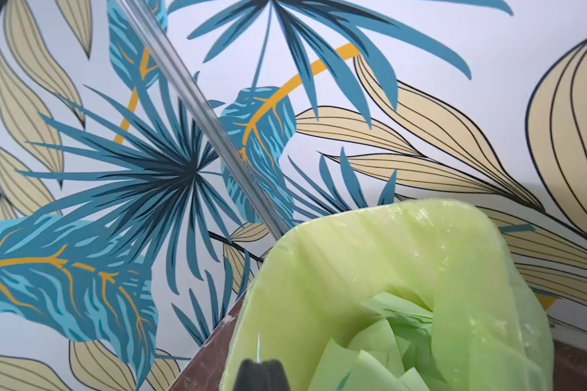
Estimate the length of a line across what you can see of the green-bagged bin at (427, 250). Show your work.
Real size ≈ 22.0 cm
Edges: (231, 341), (551, 341)
Size in pixels = 551 - 231 = 320 px
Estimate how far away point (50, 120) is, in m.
0.529
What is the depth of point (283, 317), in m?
0.337
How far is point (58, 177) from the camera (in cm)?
54.5
